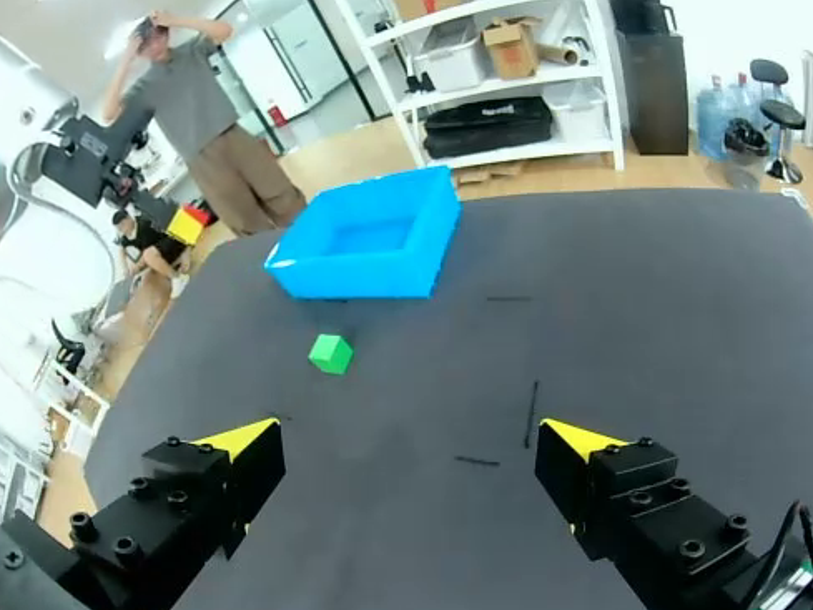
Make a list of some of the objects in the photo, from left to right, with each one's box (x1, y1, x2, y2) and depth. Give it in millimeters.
blue plastic bin: [263, 166, 461, 299], 493 mm
green cube: [309, 334, 352, 374], 350 mm
white metal shelf: [397, 61, 600, 113], 1252 mm
clear plastic storage box: [414, 17, 490, 91], 1299 mm
black bag: [424, 96, 552, 158], 1714 mm
white metal shelf: [429, 138, 615, 168], 1582 mm
cardboard box: [482, 18, 539, 80], 1171 mm
clear plastic storage box: [542, 81, 610, 141], 1379 mm

